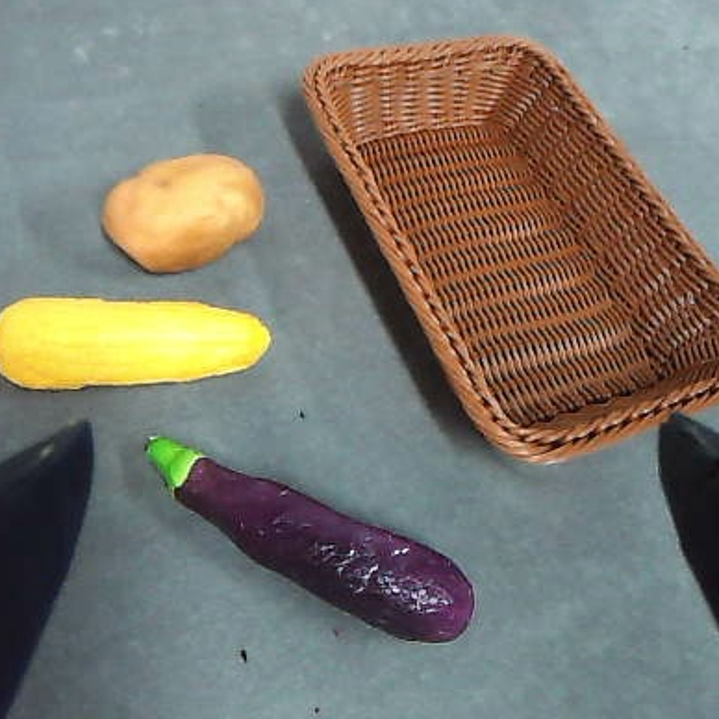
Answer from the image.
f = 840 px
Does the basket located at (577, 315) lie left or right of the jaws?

Right.

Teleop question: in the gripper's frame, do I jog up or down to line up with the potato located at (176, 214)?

Down.

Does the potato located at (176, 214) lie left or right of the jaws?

Left.

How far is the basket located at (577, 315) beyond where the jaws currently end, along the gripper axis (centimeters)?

37.2 centimeters.

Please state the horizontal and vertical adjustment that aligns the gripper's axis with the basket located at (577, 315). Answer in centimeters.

Right: 12.4 centimeters, then down: 13.7 centimeters.

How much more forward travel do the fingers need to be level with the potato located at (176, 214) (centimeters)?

31.5 centimeters.

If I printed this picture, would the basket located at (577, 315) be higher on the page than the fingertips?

Yes.

